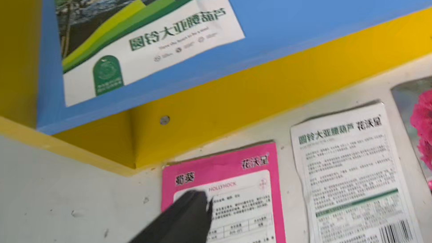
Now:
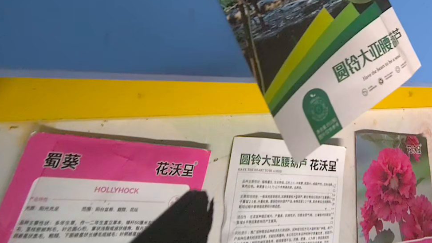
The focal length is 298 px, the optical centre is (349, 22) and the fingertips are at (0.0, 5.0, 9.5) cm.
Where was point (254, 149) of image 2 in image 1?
[307, 130]
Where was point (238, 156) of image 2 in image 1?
[297, 139]
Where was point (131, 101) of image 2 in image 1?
[210, 127]
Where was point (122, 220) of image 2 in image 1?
[232, 204]
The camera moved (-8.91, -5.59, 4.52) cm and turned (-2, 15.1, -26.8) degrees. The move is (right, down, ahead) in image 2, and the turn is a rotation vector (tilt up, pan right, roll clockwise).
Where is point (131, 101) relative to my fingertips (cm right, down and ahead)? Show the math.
In image 1: (210, 127)
Lens distortion: small
Corrected for the turn = (210, 127) rotated by (2, -15.1, 26.8) degrees = (63, 27)
Shift in y = 27 − 101 = -74 px
Pixels from centre = 27 − 22 = 5 px
Depth = (focal length × move down − pixels from centre × move ahead) / shift = (298 × (-5.59) − 5 × 4.52) / (-74) = (-1665.82 − 22.6) / (-74) = -1688.42 / (-74) = 22.8 cm
Right of the camera ≈ -16.7 cm
Down from the camera ≈ 5.5 cm
Offset = (right, down, depth) − fingertips = (-16.7, 5.5, 22.8) − (0.0, 5.0, 9.5) = (-16.7, 0.5, 13.3) cm
Between the fingers? no
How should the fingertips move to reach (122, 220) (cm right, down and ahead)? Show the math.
In image 1: (232, 204)
Lens distortion: small
Corrected for the turn = (232, 204) rotated by (2, -15.1, 26.8) degrees = (48, 120)
Shift in y = 120 − 220 = -100 px
Pixels from centre = 120 − 22 = 98 px
Depth = (focal length × move down − pixels from centre × move ahead) / shift = (298 × (-5.59) − 98 × 4.52) / (-100) = (-1665.82 − 442.96) / (-100) = -2108.78 / (-100) = 21.1 cm
Right of the camera ≈ -16.1 cm
Down from the camera ≈ 13.0 cm
Offset = (right, down, depth) − fingertips = (-16.1, 13.0, 21.1) − (0.0, 5.0, 9.5) = (-16.1, 8.0, 11.6) cm
Between the fingers? no
